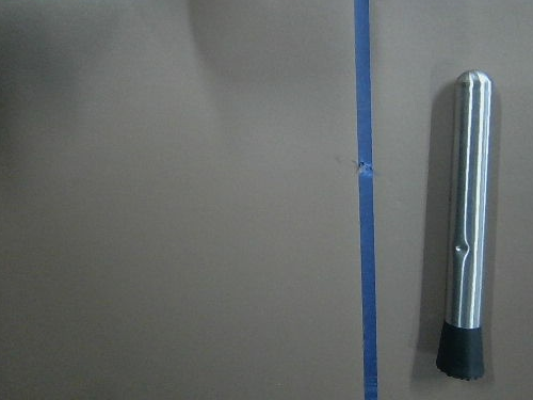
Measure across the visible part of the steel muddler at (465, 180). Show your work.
True size ~ 21.2 cm
Edges: (460, 379), (469, 71)
Size in the image = sqrt((469 - 460)**2 + (379 - 71)**2) = 308 px
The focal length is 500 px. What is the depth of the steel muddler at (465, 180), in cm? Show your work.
Distance = focal length * true size / size in the image = 500 * 21.2 / 308 = 34.4 cm
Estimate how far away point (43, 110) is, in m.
0.340
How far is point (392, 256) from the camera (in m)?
0.353
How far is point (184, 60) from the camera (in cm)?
33.6
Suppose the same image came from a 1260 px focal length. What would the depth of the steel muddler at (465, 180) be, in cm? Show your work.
Distance = focal length * true size / size in the image = 1260 * 21.2 / 308 = 86.7 cm
